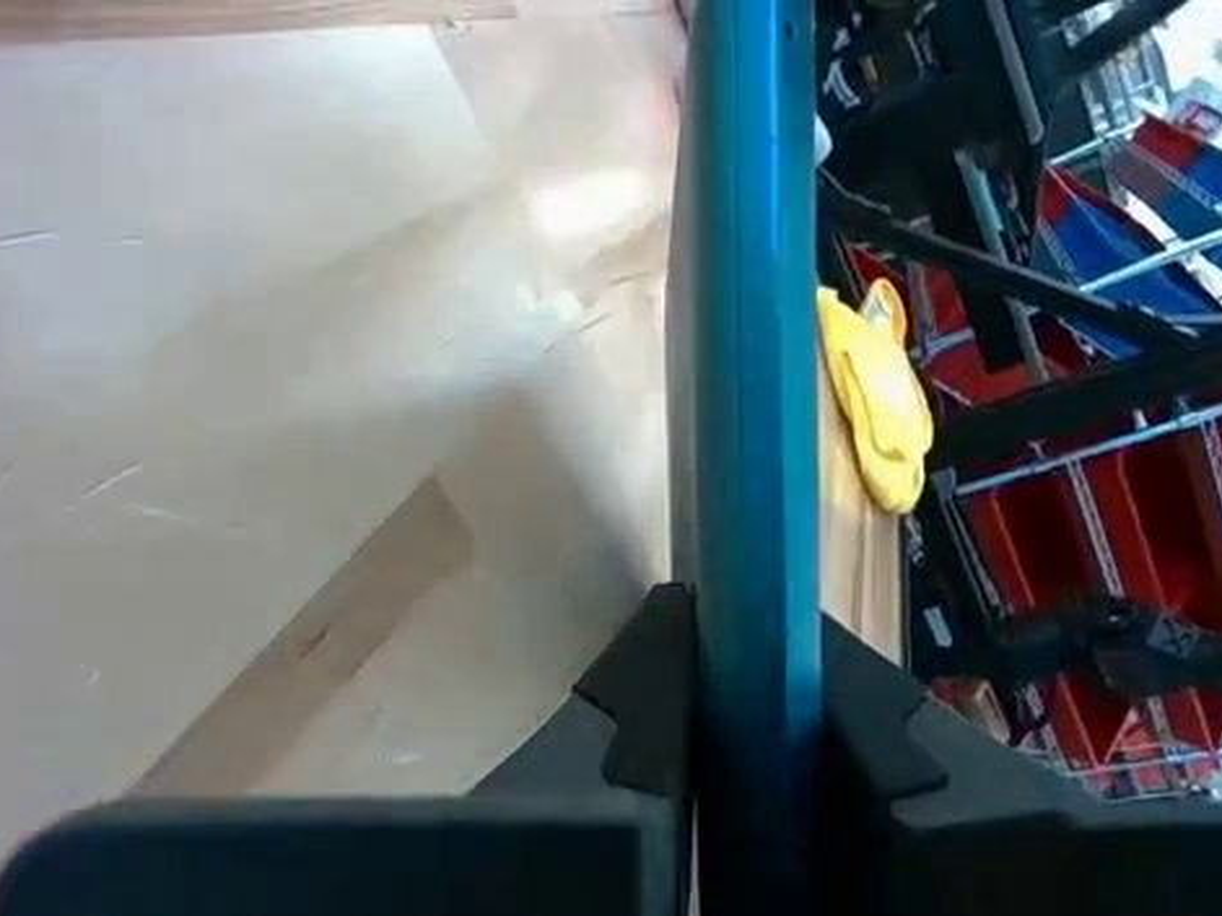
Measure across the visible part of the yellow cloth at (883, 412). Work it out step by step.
Real size ≈ 13.9 cm
Opposite edges: (859, 313), (908, 510)
Size in the image = √((908 − 859)² + (510 − 313)²) = 203 px
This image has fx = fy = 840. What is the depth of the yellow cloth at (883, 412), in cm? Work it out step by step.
Depth = focal length × real size / size in the image = 840 × 13.9 / 203 = 57.5 cm
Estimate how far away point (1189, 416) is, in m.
1.671
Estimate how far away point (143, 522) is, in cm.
12.0
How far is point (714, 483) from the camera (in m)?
0.071
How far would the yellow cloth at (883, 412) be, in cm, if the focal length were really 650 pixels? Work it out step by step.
Depth = focal length × real size / size in the image = 650 × 13.9 / 203 = 44.5 cm
